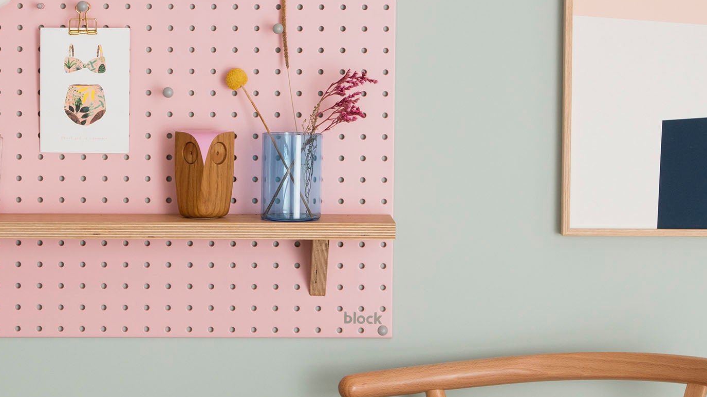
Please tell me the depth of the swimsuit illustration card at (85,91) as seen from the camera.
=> ~1456 mm
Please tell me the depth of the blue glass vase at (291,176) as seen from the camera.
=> ~1396 mm
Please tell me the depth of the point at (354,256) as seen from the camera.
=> ~1460 mm
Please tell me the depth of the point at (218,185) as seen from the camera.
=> ~1391 mm
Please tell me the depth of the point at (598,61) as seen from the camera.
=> ~1454 mm
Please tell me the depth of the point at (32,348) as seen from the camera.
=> ~1462 mm
